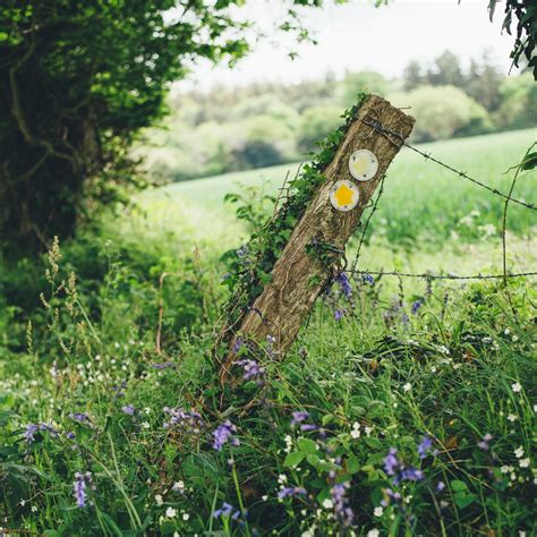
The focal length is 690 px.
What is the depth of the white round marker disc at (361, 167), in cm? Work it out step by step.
Endpoints: (363, 149), (363, 181)
Physical size ≈ 15.7 cm
Apparent size = 181 − 149 = 32 px
Distance = focal length × physical size ÷ apparent size = 690 × 15.7 ÷ 32 = 338.5 cm
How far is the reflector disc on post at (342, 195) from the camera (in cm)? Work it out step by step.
Endpoints: (344, 179), (344, 211)
Physical size ≈ 15.4 cm
Apparent size = 211 − 179 = 32 px
Distance = focal length × physical size ÷ apparent size = 690 × 15.4 ÷ 32 = 332.1 cm
